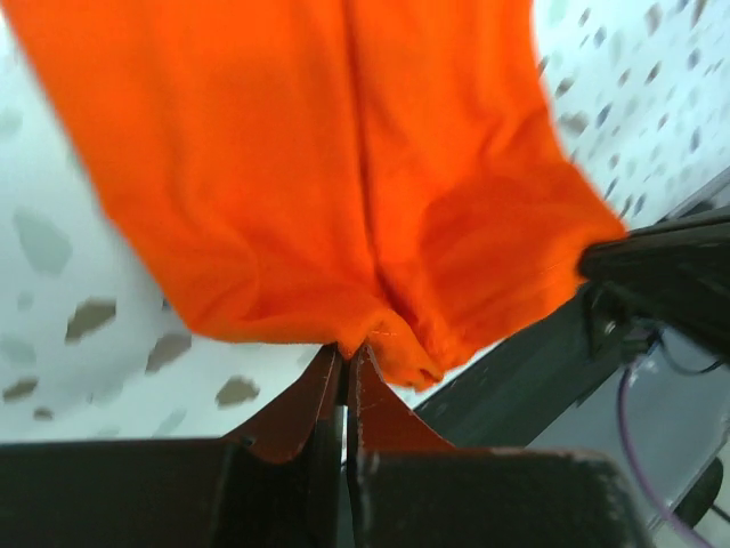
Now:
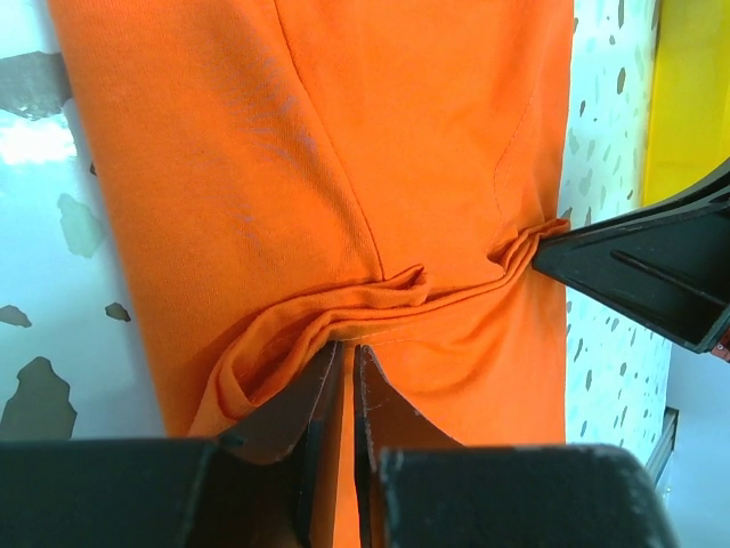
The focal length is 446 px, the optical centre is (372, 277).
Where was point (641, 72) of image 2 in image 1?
out of view
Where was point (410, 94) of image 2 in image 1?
out of view
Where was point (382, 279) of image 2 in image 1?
out of view
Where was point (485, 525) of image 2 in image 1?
on the gripper
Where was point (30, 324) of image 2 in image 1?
out of view
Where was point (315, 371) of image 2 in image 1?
on the gripper
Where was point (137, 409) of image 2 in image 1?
out of view
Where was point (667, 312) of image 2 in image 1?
out of view
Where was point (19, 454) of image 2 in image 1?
on the gripper
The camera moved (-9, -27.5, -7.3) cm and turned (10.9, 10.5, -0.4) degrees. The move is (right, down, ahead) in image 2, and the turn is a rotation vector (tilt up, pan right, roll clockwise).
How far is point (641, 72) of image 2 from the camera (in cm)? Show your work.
Same point in image 1: out of view, so can't triangulate
Estimated depth ≈ 33.1 cm
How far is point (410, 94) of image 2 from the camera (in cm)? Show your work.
Same point in image 1: out of view, so can't triangulate
Estimated depth ≈ 15.5 cm
